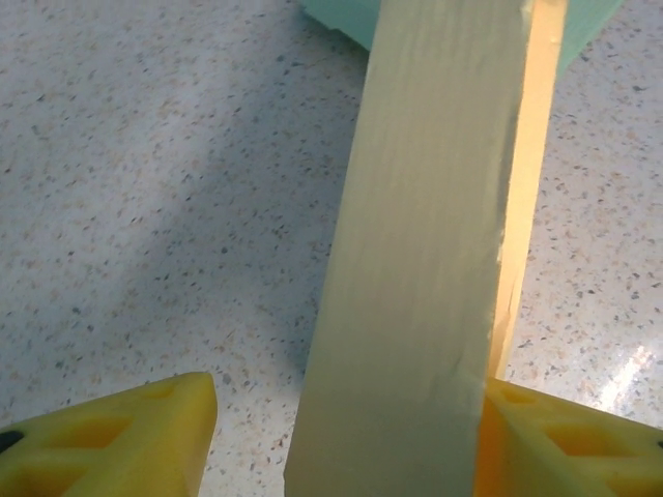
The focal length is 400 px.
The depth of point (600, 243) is 20.0 centimetres.
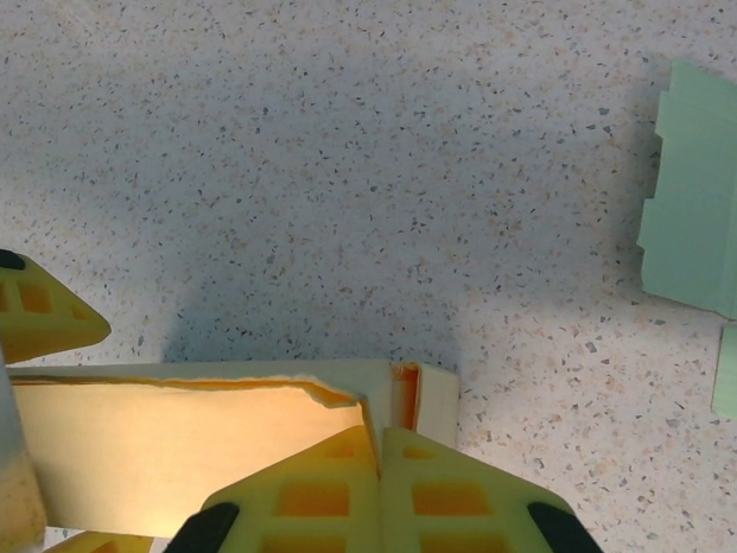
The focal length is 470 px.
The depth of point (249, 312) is 23.5 centimetres.
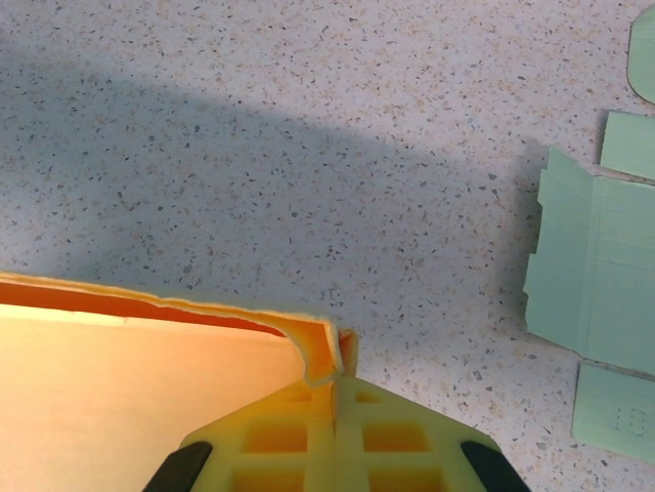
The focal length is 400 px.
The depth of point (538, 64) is 24.0 centimetres.
